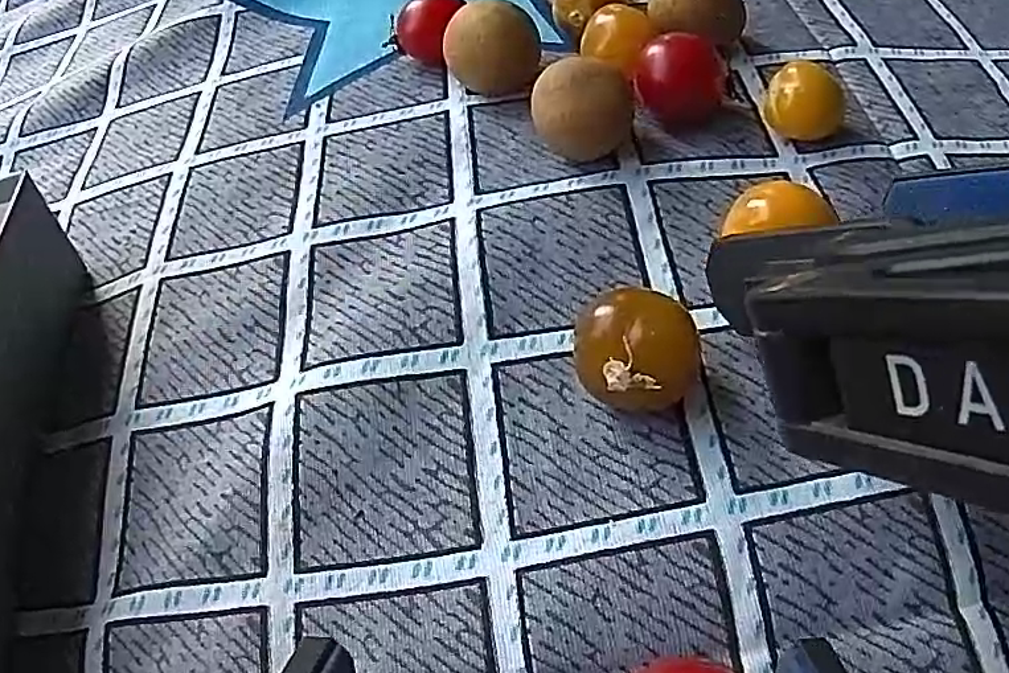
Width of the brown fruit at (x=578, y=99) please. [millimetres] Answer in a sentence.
The width across the brown fruit at (x=578, y=99) works out to 23 mm.
